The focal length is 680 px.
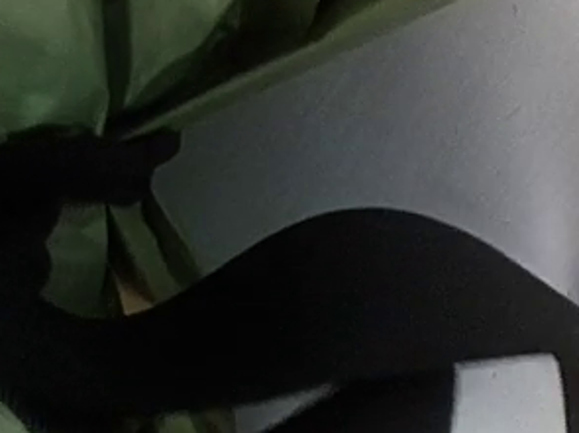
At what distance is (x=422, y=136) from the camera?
0.132 meters

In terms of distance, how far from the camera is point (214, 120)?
0.124 metres

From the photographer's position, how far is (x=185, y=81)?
11.0 centimetres

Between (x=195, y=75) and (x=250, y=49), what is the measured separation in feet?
0.035

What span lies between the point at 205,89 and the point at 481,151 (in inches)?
2.31

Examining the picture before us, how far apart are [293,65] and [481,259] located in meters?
0.056

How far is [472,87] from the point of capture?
5.21 inches

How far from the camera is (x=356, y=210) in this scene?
0.133 meters

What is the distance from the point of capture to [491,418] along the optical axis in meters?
0.148

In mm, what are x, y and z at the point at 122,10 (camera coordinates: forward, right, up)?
(99, -25, 32)

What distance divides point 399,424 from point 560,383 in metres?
0.043

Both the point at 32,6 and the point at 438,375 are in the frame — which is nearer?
the point at 32,6

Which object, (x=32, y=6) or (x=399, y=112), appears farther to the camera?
(x=399, y=112)

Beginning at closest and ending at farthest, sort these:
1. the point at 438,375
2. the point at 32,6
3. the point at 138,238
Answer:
the point at 32,6
the point at 138,238
the point at 438,375

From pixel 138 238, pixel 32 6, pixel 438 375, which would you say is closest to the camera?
pixel 32 6

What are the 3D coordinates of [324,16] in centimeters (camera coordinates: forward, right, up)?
(11.5, 0.7, 3.5)

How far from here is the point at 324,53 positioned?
12.2 centimetres

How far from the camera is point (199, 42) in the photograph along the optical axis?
0.339ft

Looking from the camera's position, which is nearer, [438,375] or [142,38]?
[142,38]

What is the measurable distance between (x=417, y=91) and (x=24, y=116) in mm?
74

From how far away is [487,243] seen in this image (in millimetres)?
139

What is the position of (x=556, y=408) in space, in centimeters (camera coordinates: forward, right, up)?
(15.1, 6.5, -4.5)

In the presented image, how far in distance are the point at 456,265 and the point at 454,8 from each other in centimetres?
5.2
